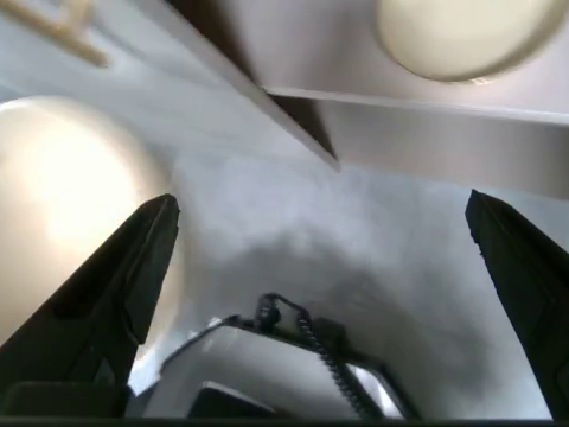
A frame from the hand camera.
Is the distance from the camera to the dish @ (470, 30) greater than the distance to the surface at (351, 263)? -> no
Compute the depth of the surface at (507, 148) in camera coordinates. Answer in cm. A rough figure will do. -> 61 centimetres
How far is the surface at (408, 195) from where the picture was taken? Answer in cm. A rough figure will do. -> 74 centimetres
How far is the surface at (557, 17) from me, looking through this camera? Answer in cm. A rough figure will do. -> 29 centimetres
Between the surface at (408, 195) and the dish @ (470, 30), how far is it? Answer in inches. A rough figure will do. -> 18 inches
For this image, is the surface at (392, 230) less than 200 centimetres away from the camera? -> yes
